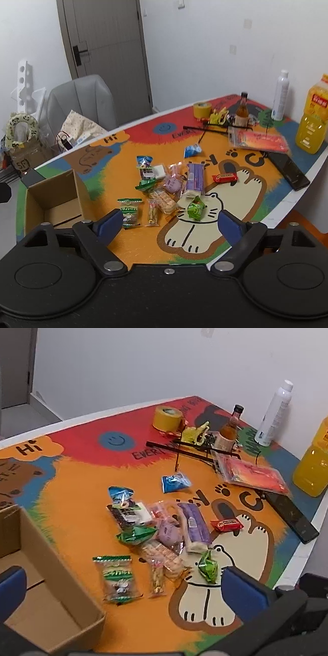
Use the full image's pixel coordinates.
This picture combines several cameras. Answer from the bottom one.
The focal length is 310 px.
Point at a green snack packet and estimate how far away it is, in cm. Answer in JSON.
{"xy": [117, 578], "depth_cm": 46.2}
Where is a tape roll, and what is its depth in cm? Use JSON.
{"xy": [168, 419], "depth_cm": 84.4}
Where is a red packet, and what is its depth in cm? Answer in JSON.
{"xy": [252, 475], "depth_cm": 76.3}
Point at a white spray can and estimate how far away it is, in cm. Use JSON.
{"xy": [275, 414], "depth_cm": 88.0}
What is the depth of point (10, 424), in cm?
205.5
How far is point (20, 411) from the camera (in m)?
2.200
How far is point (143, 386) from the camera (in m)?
1.416
